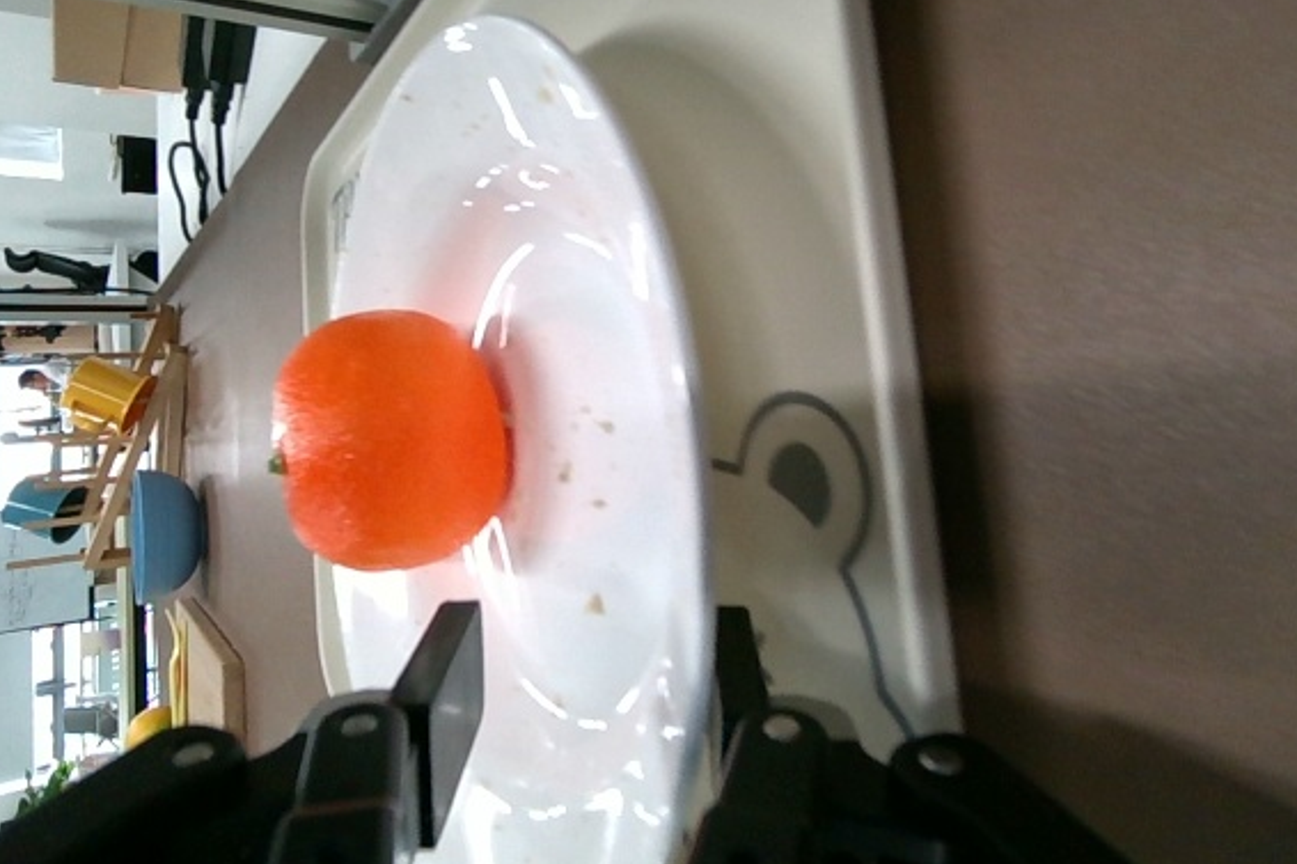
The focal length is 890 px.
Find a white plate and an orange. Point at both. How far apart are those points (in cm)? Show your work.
White plate: at (502, 216), depth: about 24.7 cm
Orange: at (386, 409), depth: about 23.3 cm
Difference in the image plane: about 6.0 cm
Depth difference = 24.7 - 23.3 = 1.4 cm
Distance = sqrt(difference in the image plane^2 + depth difference^2) = sqrt(6.0^2 + 1.4^2) = 6.2 cm
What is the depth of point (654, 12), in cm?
20.7
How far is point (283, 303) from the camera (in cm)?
55.6
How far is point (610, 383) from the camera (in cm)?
21.1
